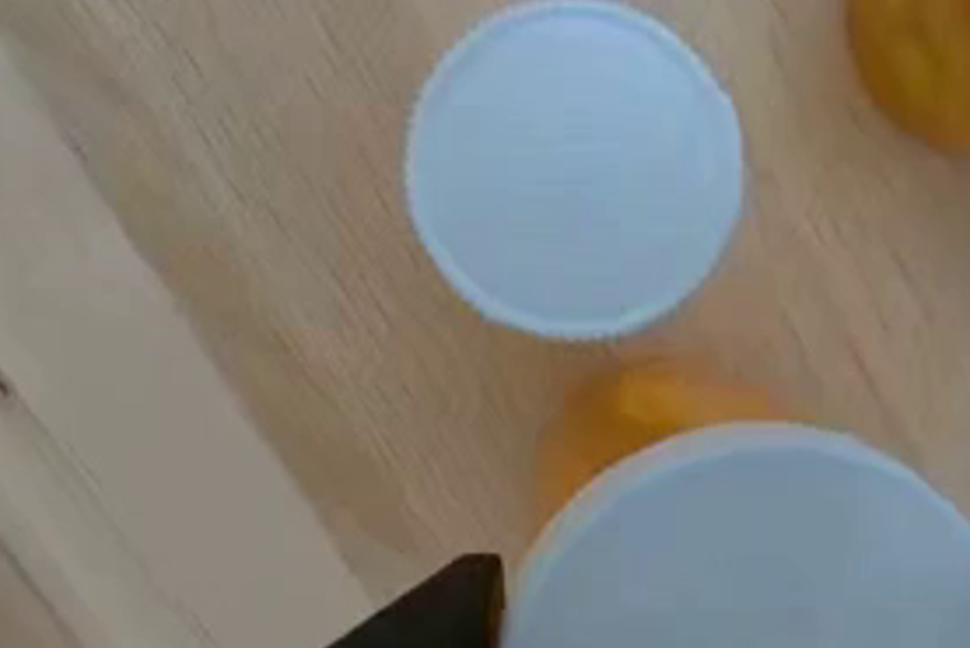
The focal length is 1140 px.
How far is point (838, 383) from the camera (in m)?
0.152
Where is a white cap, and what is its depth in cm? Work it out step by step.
Position in the image: (576, 148)
Edge pixels: (407, 168), (740, 168)
Apparent size = 740 - 407 = 333 px
Real size: about 2.6 cm
Depth = focal length * real size / apparent size = 1140 * 2.6 / 333 = 8.9 cm
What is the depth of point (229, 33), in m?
0.138
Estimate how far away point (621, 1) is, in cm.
14.0
